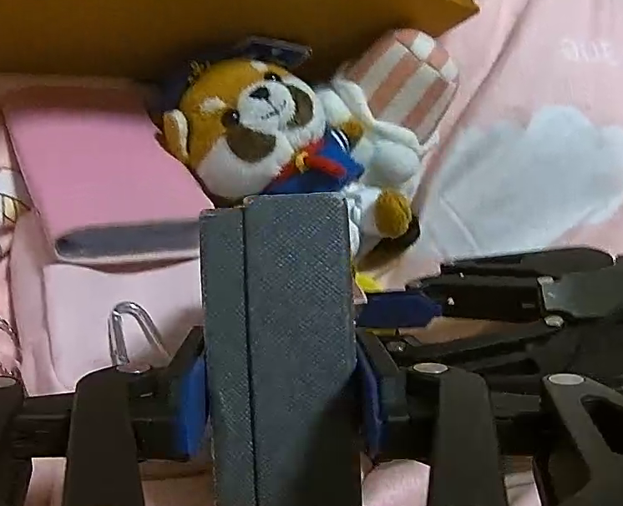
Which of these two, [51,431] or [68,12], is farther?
[68,12]

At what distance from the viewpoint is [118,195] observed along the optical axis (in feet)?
0.751

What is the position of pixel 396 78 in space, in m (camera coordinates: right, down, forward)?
(0.043, -0.086, 0.300)

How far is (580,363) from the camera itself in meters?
0.208

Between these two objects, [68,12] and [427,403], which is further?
[68,12]

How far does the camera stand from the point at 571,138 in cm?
34.0

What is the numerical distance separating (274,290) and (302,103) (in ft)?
0.535

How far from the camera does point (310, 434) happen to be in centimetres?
12.3

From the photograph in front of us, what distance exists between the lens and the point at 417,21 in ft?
1.018

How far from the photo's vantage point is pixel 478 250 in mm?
347

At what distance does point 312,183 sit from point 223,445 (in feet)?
0.537

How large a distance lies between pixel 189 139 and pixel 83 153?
4.7cm

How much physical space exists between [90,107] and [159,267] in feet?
0.297

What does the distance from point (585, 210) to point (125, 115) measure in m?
0.251

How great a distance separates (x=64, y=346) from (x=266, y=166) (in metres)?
0.113

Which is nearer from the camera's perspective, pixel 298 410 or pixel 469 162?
pixel 298 410

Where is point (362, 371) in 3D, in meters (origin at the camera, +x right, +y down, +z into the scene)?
(0.010, 0.023, 0.121)

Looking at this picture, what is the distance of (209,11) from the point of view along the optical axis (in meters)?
0.253

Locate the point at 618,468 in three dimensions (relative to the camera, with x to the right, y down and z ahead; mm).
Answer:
(39, 28, 69)

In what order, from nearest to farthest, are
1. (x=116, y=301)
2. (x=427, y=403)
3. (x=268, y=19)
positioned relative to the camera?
1. (x=427, y=403)
2. (x=116, y=301)
3. (x=268, y=19)

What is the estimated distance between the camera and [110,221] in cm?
21.7

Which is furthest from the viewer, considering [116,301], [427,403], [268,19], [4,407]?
[268,19]

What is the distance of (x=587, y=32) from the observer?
365 millimetres
